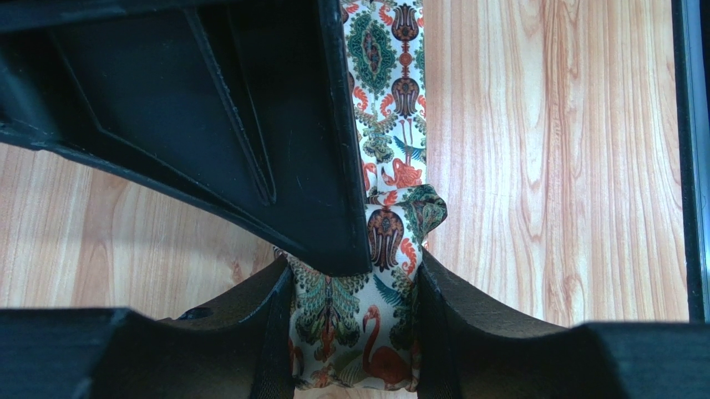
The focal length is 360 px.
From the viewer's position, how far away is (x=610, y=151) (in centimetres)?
17.2

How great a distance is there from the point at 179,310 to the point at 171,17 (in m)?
0.12

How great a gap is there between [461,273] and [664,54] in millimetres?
155

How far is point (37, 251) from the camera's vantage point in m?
0.15

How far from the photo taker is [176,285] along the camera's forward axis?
0.498 ft

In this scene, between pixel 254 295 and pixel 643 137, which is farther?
pixel 643 137

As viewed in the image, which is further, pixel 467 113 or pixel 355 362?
pixel 467 113

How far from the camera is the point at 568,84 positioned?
17.5 cm

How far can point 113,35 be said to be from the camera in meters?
0.07

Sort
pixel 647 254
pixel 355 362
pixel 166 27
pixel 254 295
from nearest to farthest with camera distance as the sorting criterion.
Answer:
pixel 166 27 < pixel 254 295 < pixel 355 362 < pixel 647 254

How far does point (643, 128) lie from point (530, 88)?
0.06 metres

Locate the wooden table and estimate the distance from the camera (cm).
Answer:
[550,165], 16.9 cm

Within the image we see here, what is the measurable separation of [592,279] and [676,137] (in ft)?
0.28

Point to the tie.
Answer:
(387, 83)

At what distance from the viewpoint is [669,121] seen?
0.579 feet

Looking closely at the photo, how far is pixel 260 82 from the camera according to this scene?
0.07 meters

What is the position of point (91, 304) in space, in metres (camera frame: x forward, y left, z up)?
(0.149, 0.112, -0.042)

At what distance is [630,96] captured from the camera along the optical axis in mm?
177

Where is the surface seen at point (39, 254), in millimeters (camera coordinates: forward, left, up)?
(150, 135, -22)
